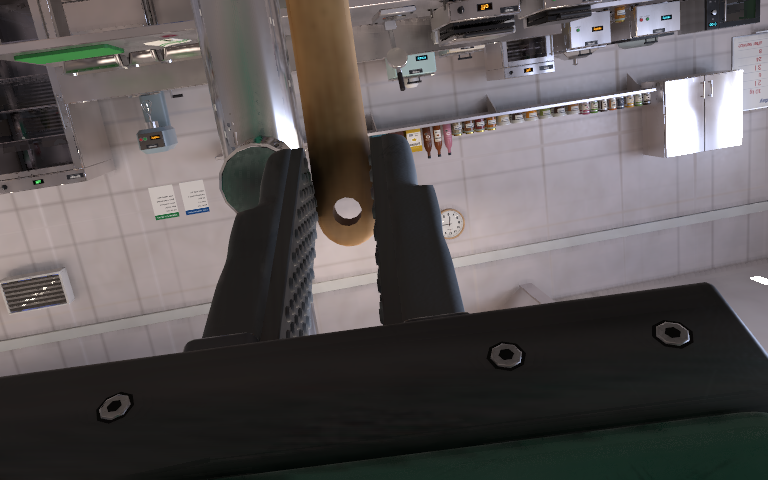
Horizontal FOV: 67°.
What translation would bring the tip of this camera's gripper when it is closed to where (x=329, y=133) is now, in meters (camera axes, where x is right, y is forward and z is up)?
(-0.003, -0.007, 0.010)

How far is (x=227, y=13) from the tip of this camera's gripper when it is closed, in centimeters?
15.7

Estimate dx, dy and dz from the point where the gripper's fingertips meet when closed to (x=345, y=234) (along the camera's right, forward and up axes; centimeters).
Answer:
(0.1, 0.1, -1.7)

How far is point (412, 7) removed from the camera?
2779 millimetres

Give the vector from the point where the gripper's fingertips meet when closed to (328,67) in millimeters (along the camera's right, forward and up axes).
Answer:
(-3, -12, 26)

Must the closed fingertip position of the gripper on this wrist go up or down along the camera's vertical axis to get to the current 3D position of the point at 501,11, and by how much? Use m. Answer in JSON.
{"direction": "up", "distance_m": 1.083}

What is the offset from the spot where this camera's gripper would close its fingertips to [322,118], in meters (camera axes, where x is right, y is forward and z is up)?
(-0.005, -0.008, 0.014)

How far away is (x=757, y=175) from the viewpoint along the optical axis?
19.642 ft

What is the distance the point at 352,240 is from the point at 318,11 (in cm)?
6.2

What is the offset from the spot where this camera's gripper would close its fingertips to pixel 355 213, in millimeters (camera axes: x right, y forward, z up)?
(-258, 5303, 232)

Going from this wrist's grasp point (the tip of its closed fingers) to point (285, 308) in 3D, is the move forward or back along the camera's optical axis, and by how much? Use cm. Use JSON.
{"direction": "back", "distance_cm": 5.6}

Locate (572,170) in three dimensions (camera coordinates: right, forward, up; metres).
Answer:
(1.855, 5.680, 0.684)

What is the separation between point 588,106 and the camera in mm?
5256

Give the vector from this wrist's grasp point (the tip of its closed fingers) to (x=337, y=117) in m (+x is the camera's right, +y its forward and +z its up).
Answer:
(-0.001, -0.008, 0.014)

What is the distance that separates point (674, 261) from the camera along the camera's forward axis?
608.2cm

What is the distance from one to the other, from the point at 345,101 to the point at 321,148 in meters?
0.014

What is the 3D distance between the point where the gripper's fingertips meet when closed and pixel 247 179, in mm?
97

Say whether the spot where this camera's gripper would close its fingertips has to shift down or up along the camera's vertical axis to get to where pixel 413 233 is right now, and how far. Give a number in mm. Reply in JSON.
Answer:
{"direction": "down", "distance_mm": 18}

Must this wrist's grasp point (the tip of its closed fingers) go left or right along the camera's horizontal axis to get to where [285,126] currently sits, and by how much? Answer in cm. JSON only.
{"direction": "left", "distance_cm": 3.9}
